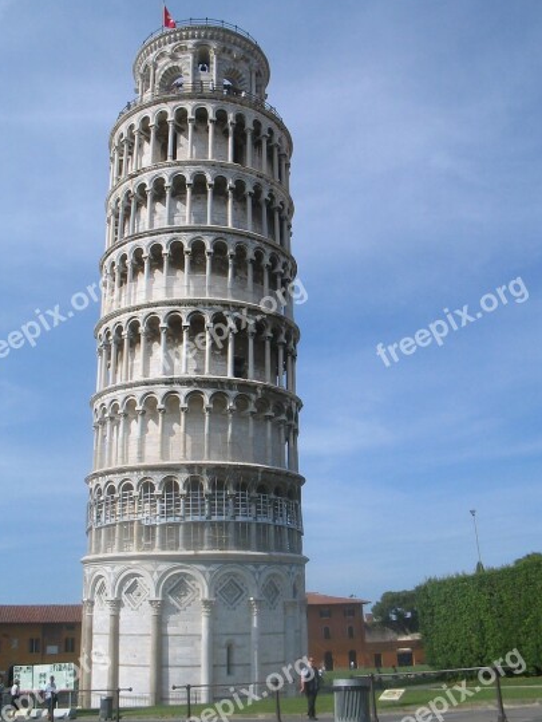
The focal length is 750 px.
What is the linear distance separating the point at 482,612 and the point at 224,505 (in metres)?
12.8

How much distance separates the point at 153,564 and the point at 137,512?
8.88ft

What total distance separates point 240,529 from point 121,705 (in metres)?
9.47

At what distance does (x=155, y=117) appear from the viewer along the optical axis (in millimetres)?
44141

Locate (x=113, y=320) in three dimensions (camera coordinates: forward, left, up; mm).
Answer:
(41367, 8686, 2207)

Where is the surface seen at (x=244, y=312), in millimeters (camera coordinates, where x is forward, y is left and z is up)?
(40102, 1429, 2564)

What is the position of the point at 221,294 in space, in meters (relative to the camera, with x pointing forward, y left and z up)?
(40.44, 2.66, 3.59)

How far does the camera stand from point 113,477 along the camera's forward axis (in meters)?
38.0

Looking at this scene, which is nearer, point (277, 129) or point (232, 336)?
point (232, 336)

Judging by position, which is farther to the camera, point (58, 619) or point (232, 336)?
point (58, 619)

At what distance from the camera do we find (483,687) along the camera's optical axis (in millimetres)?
25931

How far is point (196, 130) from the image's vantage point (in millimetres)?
44245

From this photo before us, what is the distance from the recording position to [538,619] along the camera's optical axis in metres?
30.3

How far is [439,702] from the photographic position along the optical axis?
22188 mm

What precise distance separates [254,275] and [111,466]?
13.3 m

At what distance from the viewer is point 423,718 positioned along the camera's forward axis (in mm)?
19437

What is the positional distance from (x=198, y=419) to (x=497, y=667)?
22.8 metres

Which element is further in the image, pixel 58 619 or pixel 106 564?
pixel 58 619

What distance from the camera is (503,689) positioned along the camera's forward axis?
997 inches

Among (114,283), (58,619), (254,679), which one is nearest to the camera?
(254,679)

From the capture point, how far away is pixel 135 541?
36.2 metres

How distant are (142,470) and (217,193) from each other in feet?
53.3

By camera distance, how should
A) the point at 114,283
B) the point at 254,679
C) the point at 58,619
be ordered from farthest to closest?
the point at 58,619 > the point at 114,283 > the point at 254,679
